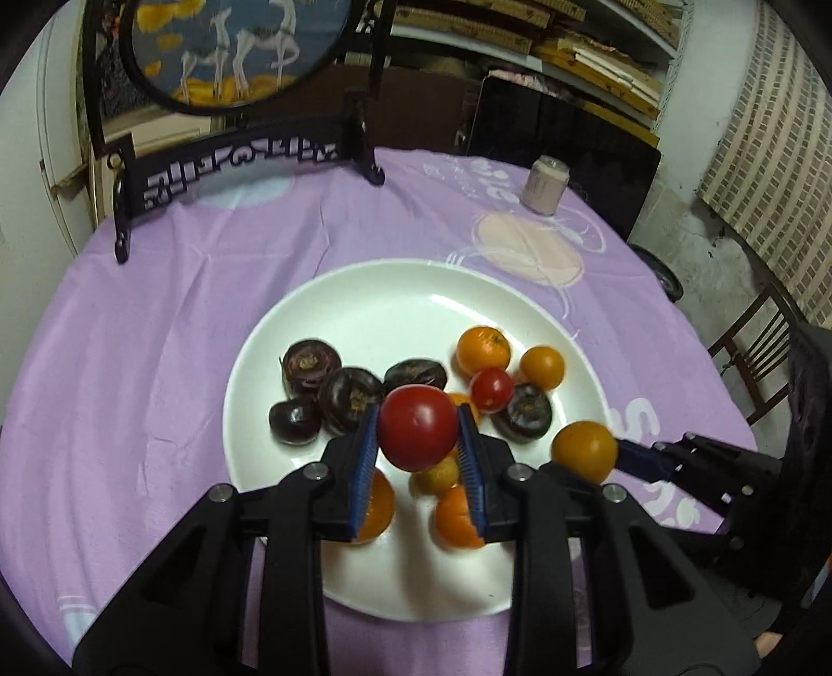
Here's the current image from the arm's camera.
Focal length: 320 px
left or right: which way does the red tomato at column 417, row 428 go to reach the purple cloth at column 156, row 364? left
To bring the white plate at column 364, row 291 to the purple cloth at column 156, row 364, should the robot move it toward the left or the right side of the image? left
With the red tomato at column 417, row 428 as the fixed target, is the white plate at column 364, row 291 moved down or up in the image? down
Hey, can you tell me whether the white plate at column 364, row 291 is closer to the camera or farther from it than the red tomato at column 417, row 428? farther
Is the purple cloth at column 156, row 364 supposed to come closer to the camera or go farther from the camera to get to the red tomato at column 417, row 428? closer
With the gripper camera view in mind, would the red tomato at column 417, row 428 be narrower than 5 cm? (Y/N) Y
